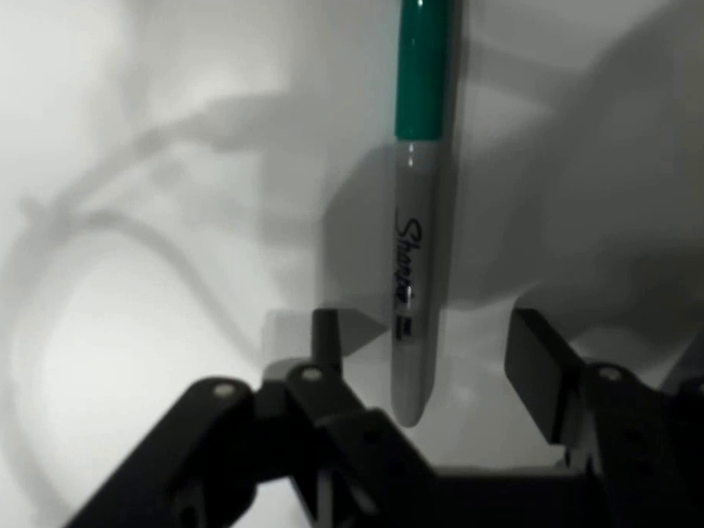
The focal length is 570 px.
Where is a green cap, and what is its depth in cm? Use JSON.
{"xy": [423, 60], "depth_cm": 13.1}
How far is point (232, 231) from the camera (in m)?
0.162
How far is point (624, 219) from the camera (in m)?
0.155
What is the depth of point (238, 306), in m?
0.168
